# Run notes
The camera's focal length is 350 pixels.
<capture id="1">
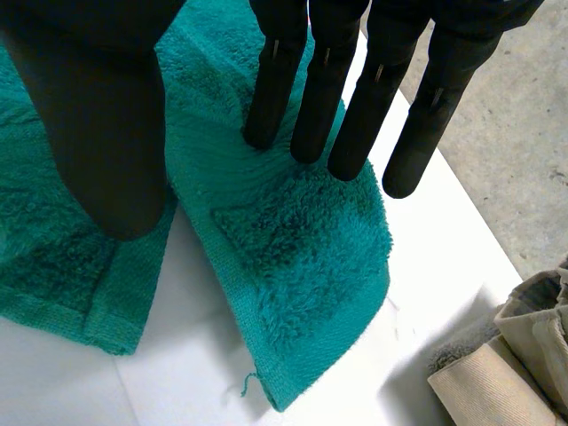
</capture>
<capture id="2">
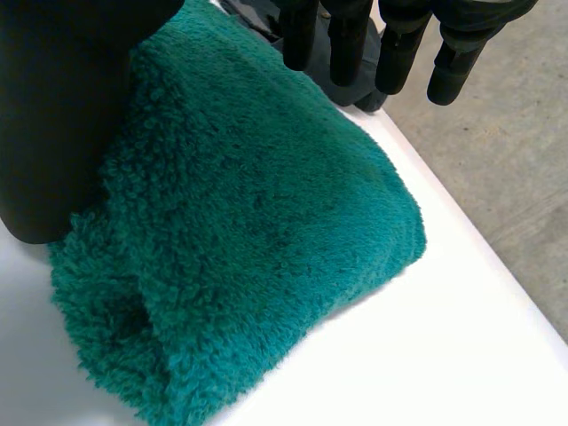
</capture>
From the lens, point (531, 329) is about 41 centimeters away.
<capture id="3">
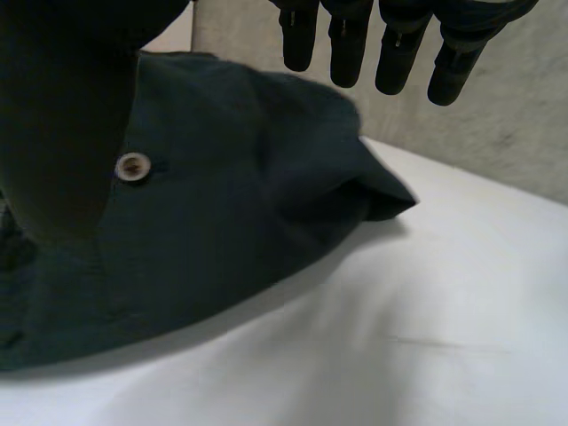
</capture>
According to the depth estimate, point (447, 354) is 21 centimeters from the camera.
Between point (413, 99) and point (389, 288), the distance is 51 centimeters.
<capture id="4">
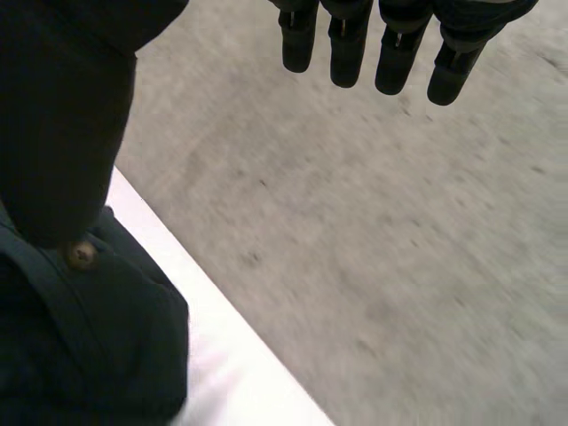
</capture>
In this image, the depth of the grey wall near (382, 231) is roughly 50 centimeters.
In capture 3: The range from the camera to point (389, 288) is 26 centimeters.
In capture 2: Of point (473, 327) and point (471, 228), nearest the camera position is point (473, 327).
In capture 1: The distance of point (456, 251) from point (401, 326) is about 17 centimeters.
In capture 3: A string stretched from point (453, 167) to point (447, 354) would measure 51 centimeters.
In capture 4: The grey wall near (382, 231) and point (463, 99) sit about 22 centimeters from each other.
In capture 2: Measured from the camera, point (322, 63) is 40 centimeters away.
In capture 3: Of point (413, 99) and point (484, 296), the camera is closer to point (484, 296).
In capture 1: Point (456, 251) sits 34 centimeters from the camera.
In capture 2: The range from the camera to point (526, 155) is 61 centimeters.
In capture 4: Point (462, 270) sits 47 centimeters from the camera.
